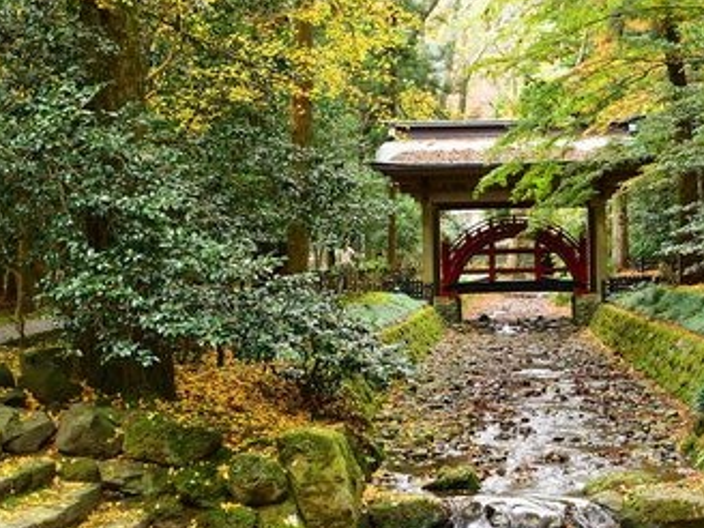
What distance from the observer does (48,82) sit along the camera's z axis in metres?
7.96

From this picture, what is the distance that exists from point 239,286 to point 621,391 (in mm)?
8504

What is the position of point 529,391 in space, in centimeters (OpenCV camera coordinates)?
(286, 206, 1524)

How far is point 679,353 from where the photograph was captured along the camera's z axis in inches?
541

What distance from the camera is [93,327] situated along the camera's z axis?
7959mm

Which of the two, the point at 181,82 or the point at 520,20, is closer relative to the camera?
the point at 181,82

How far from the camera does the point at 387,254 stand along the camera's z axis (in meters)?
29.4

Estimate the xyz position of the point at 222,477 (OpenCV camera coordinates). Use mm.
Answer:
(-968, 1634, 7482)

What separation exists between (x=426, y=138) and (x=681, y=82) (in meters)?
10.6

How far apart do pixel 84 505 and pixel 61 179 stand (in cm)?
236

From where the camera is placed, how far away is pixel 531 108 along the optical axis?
12.9 metres

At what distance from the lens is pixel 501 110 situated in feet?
91.0

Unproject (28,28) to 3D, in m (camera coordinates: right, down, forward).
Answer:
(-2.42, -1.78, 8.05)

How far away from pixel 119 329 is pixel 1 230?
119 centimetres

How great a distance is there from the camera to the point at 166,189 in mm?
7430

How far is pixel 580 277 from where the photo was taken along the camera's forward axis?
2513cm

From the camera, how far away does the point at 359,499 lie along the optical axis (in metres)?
8.08

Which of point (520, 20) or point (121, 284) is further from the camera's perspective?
point (520, 20)

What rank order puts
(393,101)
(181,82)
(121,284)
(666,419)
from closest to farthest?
(121,284) → (181,82) → (666,419) → (393,101)

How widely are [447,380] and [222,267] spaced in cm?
942

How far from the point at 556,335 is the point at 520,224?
3446mm

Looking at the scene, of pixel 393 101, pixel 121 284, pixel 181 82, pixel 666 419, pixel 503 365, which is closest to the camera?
pixel 121 284

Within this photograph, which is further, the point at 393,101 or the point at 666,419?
the point at 393,101
